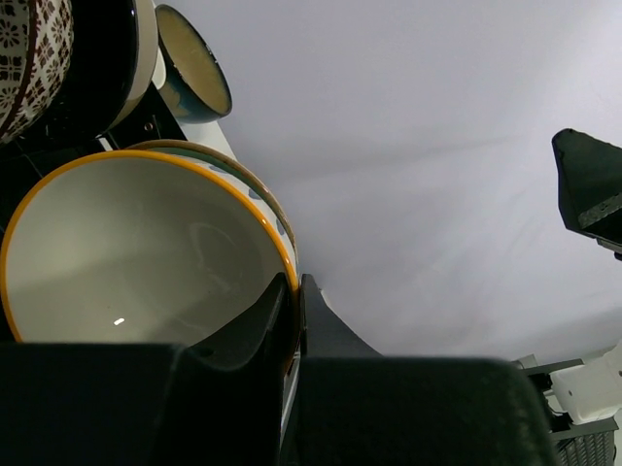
[request] does the camera sit more than 30 inches from pixel <585, 372>
[reply] No.
[request] Next: pixel <479, 130> or pixel <111, 217>, which is closer to the camera?
[reply] Pixel <111, 217>.
[request] Pixel <602, 253> and pixel <552, 419>: which of them is farther from the lens?
[reply] Pixel <602, 253>.
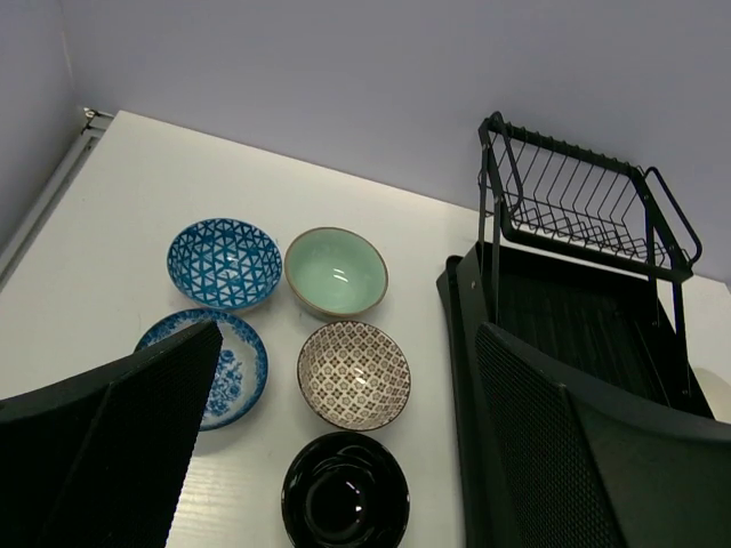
[request] does the camera sit more than 13 inches from pixel <94, 138>
[reply] Yes.
[request] Next: pixel <274, 432> or pixel <656, 117>, which is closer to the camera?
[reply] Pixel <274, 432>.
[request] Pixel <46, 110> and pixel <595, 392>: which of them is farther from the lens?
[reply] Pixel <46, 110>.
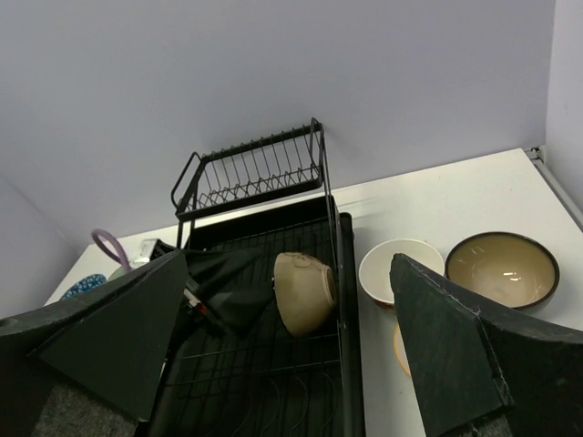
[request] does the camera sit more than 10 inches from pixel <237, 31>
[reply] Yes.
[request] Next: pixel <444, 419> or pixel <204, 326>, which is closer to the camera?
[reply] Pixel <444, 419>.
[request] Pixel <346, 246> and pixel <146, 156>: which of them is farther from the lens?
[reply] Pixel <146, 156>.
